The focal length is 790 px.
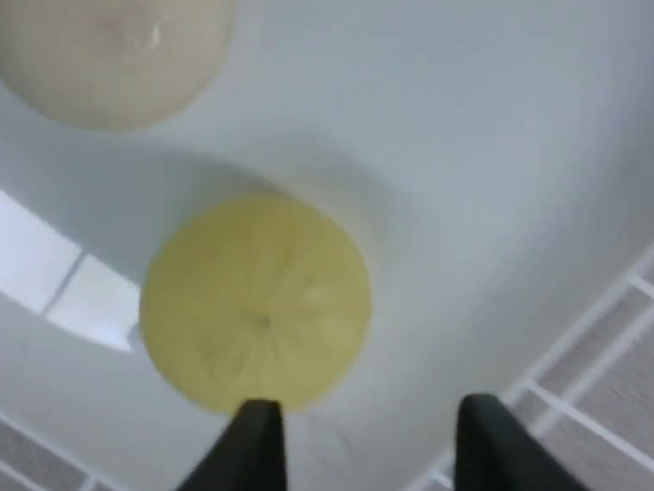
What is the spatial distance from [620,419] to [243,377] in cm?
11.1

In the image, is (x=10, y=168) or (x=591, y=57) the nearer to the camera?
(x=591, y=57)

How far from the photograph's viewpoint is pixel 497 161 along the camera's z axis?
7.65 inches

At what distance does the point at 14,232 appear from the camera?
0.725 feet

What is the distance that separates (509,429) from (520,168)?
10.5cm

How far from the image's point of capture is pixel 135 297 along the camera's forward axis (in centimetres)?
22.2

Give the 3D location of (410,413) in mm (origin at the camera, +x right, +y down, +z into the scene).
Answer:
(23, 47, 220)

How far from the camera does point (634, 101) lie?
184mm

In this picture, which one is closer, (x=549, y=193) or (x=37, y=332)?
(x=549, y=193)

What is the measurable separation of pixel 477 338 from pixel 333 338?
0.05 metres

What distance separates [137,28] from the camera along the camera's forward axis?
0.509 ft

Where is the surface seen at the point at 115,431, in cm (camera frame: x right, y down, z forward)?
(-6.4, 5.6, 23.8)

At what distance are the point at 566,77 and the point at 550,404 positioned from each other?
91 millimetres

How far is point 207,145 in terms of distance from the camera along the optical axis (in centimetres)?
20.5

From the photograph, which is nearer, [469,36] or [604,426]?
[469,36]

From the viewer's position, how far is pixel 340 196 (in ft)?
0.67

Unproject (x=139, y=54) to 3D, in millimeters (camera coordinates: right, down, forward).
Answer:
(-37, -38, 157)

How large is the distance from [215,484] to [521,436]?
39mm

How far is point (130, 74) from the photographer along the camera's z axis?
0.16 metres

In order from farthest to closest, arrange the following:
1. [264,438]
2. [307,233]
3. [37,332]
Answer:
[37,332], [307,233], [264,438]

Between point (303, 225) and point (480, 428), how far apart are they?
90 mm

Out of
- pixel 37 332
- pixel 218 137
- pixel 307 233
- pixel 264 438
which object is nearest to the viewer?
pixel 264 438

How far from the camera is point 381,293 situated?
0.691 ft
